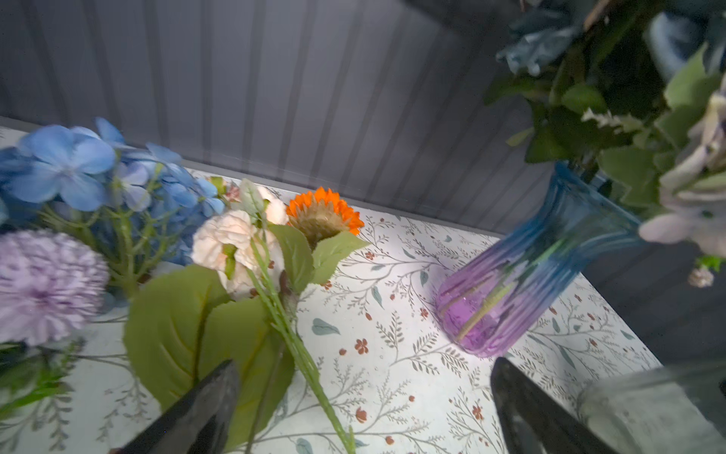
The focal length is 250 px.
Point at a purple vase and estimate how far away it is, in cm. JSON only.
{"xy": [495, 297], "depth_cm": 28.9}
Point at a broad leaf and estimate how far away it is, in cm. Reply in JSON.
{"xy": [293, 243], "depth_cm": 27.3}
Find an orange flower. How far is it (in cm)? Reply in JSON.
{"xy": [321, 215], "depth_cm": 31.2}
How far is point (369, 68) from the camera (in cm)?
36.0
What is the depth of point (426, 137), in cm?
44.1
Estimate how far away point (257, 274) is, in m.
0.261
